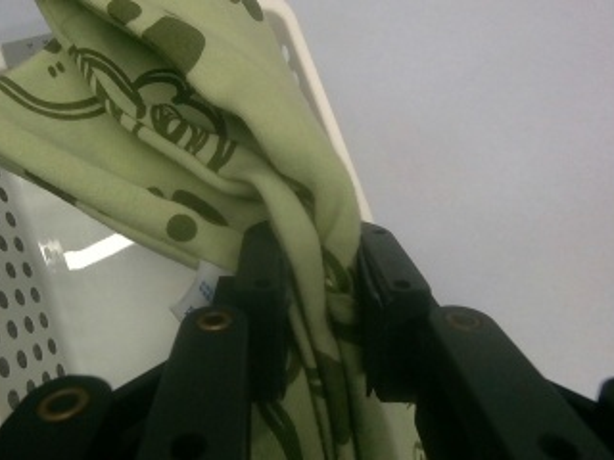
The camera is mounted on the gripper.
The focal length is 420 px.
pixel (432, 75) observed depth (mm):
295
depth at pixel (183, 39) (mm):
88
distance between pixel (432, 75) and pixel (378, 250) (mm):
242
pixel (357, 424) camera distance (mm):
92
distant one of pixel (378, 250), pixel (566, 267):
pixel (566, 267)
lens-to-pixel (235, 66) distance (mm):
90
